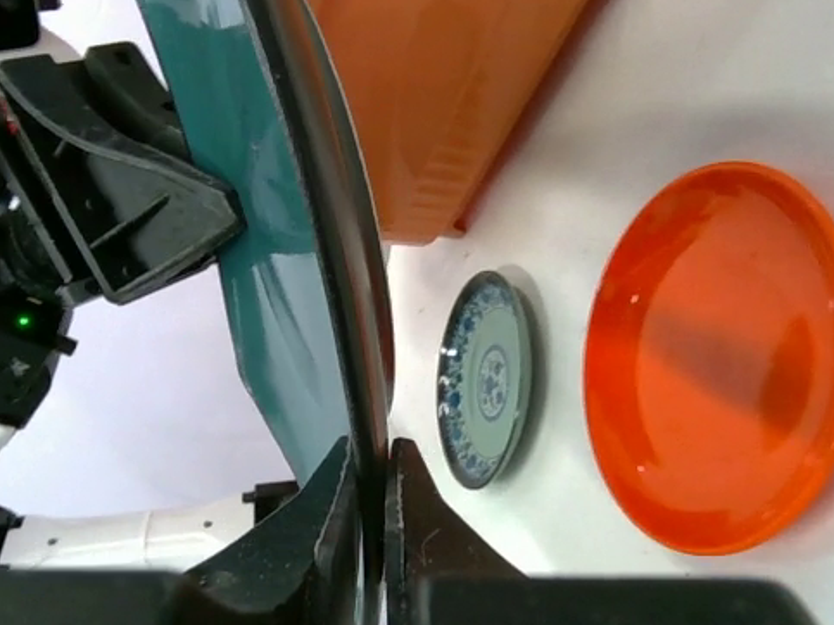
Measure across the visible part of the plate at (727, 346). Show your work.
Physical size ≈ 14.4 cm
Edge pixels: (725, 163), (725, 553)
Size in pixels = 553 - 163 = 390 px
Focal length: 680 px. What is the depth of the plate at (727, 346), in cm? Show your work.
Distance = focal length * physical size / size in pixels = 680 * 14.4 / 390 = 25.1 cm
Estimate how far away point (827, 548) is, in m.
0.22
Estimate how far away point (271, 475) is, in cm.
90.8
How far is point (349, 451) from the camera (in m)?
0.13
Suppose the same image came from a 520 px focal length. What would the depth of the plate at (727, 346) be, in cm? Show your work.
Distance = focal length * physical size / size in pixels = 520 * 14.4 / 390 = 19.2 cm
